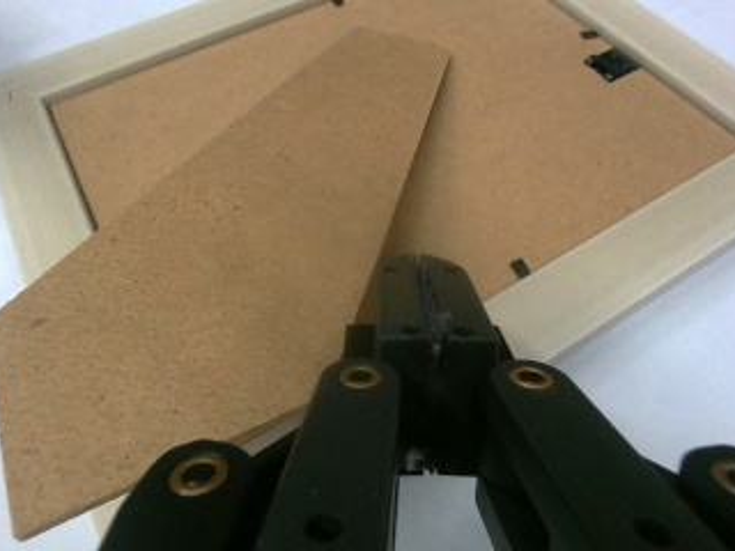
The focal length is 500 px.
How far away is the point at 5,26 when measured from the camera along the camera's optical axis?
245 millimetres

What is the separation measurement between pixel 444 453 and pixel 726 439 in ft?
0.353

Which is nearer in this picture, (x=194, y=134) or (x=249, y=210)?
(x=249, y=210)

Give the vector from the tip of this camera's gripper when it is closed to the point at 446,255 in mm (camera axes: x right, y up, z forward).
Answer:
(17, 13, 50)

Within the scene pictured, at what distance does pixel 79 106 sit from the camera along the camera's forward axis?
0.676 feet

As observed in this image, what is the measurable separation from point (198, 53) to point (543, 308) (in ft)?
0.603

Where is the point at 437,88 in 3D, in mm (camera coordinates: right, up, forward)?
(27, 73, 195)

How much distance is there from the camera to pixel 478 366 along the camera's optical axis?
78 mm

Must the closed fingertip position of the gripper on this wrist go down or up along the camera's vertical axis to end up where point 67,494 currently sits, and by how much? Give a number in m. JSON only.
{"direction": "down", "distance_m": 0.033}

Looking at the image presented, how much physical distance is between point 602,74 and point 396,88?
9.1 centimetres

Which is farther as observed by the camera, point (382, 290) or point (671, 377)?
point (671, 377)

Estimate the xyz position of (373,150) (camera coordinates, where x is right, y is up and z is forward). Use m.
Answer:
(0.002, 0.042, 0.169)

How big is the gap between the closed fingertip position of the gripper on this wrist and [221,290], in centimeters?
4.5

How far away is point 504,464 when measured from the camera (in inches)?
2.78

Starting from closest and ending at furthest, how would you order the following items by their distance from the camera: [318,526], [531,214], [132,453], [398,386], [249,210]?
1. [318,526]
2. [398,386]
3. [132,453]
4. [249,210]
5. [531,214]

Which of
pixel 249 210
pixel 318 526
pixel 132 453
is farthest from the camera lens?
pixel 249 210

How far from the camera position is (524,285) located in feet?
0.514

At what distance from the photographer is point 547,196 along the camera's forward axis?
177mm

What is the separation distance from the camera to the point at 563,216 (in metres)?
0.173

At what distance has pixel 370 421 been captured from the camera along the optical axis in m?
0.064

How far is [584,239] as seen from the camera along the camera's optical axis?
0.553 ft

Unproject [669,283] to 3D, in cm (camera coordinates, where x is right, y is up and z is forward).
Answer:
(9.7, -0.3, 16.0)

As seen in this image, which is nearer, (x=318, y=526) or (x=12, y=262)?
(x=318, y=526)

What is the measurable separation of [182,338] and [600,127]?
0.172 m

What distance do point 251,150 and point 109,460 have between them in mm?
106

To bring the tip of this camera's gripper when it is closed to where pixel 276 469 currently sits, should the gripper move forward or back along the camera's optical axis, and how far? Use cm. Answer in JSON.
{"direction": "back", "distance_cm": 4.6}
